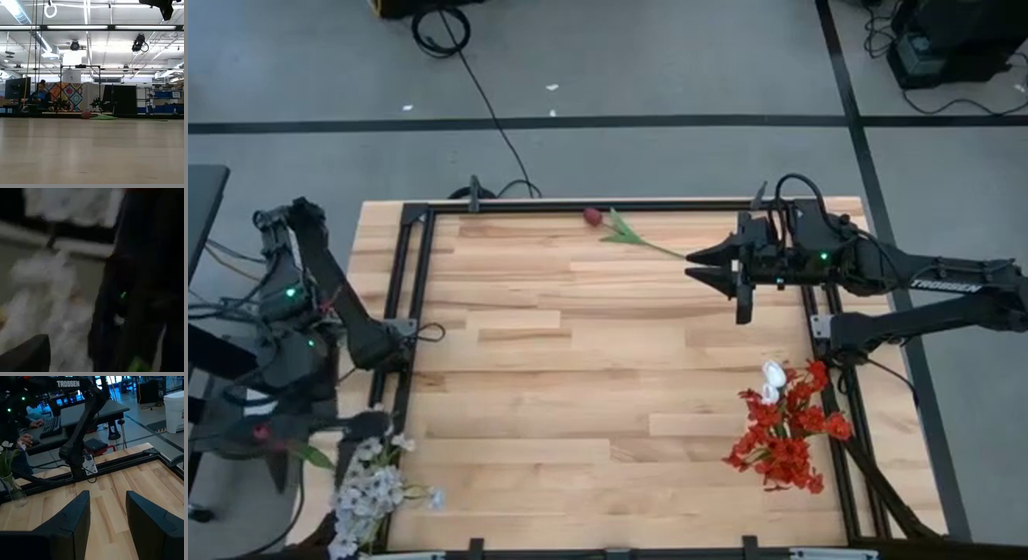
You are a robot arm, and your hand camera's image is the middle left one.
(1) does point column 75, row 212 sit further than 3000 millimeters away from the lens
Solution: No.
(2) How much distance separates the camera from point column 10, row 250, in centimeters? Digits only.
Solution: 232.2
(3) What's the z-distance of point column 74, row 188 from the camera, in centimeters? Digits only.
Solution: 209.0
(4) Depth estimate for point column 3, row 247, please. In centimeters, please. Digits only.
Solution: 234.2
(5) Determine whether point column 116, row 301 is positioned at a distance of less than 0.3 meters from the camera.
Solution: No.
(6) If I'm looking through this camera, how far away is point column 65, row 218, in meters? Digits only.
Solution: 2.250
